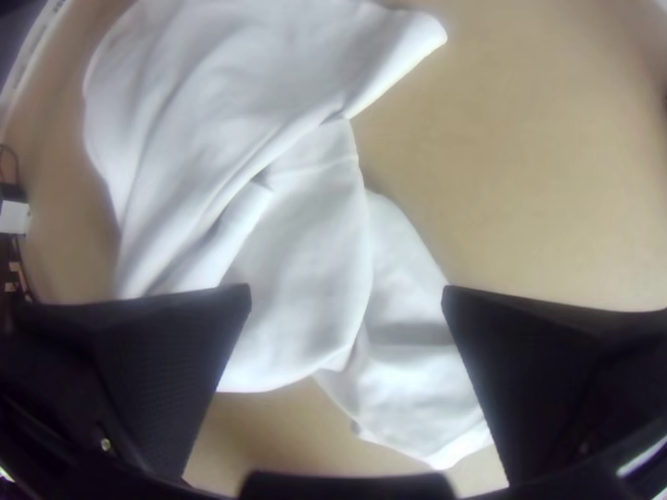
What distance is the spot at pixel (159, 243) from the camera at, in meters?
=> 0.156
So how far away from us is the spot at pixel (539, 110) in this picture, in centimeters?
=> 18.0
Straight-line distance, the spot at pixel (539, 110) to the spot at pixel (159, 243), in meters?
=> 0.265
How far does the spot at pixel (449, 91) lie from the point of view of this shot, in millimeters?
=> 194
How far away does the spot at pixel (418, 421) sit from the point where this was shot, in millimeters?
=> 166
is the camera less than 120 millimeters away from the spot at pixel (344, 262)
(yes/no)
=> no
